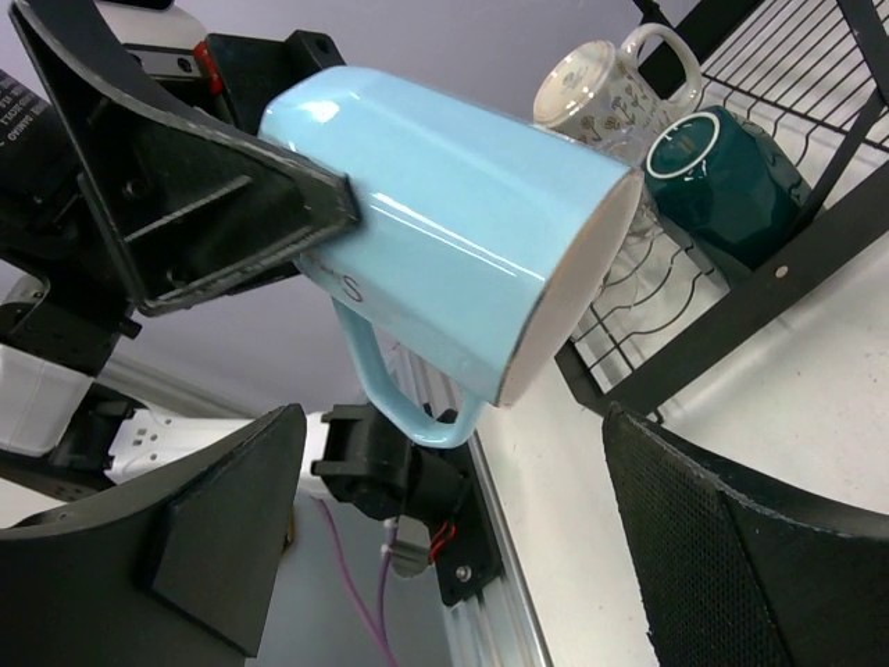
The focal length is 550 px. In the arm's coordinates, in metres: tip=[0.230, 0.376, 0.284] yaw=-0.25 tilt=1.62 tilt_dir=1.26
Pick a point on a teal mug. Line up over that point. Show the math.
Teal mug: pixel (720, 177)
Spot straight below the gripper: (829, 622)
Gap right in the picture ~ 0.078 m (as if seen from straight overhead; perspective puts the point's pixel left of the landing spot)
Gap up in the picture ~ 0.188 m
Picture right, in the arm's axes = (cos(yaw), sin(yaw)) = (cos(-0.25), sin(-0.25)) = (0.969, -0.247)
Picture up, in the arm's axes = (-sin(yaw), cos(yaw)) = (0.247, 0.969)
Move = gap right * picture right + gap up * picture up = 0.078 * (0.969, -0.247) + 0.188 * (0.247, 0.969) = (0.122, 0.163) m
Goal = tip + move = (0.230, 0.376) + (0.122, 0.163) = (0.352, 0.539) m
Distance to move = sqrt(0.122**2 + 0.163**2) = 0.204 m
Lined up before the move (within 0.02 m)? 0.204 >= 0.02, so no
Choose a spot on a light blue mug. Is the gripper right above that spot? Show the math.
Light blue mug: pixel (477, 260)
Spot straight below the gripper: (829, 622)
Gap right in the picture ~ 0.030 m (as if seen from straight overhead; perspective puts the point's pixel left of the landing spot)
Gap up in the picture ~ 0.018 m
Picture right, in the arm's axes = (cos(yaw), sin(yaw)) = (cos(-0.25), sin(-0.25)) = (0.969, -0.247)
Picture up, in the arm's axes = (-sin(yaw), cos(yaw)) = (0.247, 0.969)
Move = gap right * picture right + gap up * picture up = 0.030 * (0.969, -0.247) + 0.018 * (0.247, 0.969) = (0.034, 0.010) m
Goal = tip + move = (0.230, 0.376) + (0.034, 0.010) = (0.264, 0.386) m
Distance to move = sqrt(0.034**2 + 0.010**2) = 0.035 m
Lined up (within 0.02 m)? 0.035 >= 0.02, so no
